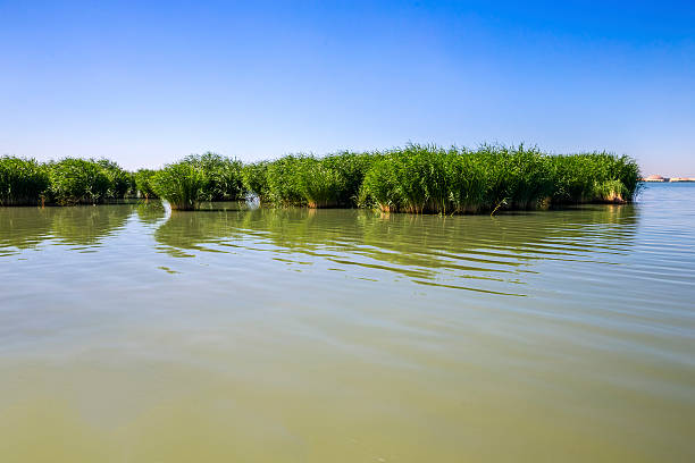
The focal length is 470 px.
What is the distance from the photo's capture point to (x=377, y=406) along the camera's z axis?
2.83m

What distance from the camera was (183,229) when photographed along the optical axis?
46.0ft

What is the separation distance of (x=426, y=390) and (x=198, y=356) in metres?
1.77

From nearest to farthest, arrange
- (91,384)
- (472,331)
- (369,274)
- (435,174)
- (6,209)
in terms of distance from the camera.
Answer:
(91,384) < (472,331) < (369,274) < (435,174) < (6,209)

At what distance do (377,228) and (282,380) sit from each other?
10.7 meters

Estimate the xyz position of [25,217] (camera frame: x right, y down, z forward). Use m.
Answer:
(-12.90, -0.57, 18.94)

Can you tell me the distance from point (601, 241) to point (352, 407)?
953 centimetres

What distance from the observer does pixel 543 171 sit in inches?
861

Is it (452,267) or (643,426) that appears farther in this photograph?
(452,267)

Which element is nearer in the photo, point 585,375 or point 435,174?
point 585,375

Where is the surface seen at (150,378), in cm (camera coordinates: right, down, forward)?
(-136, 101, 325)

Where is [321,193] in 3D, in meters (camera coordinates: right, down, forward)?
(-1.35, -2.01, 24.97)

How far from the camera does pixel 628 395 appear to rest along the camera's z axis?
294 cm

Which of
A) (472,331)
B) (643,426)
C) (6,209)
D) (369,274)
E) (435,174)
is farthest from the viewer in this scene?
(6,209)

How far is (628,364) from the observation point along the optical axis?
339cm

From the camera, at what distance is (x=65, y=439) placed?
2.53 meters

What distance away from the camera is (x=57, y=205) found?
93.1 feet

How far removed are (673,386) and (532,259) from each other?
515cm

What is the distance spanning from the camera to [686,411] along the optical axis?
2730mm

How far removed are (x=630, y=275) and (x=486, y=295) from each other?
2536 millimetres

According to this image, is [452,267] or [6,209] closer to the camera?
[452,267]

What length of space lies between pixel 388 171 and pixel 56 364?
55.3 ft

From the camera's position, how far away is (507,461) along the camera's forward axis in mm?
2305
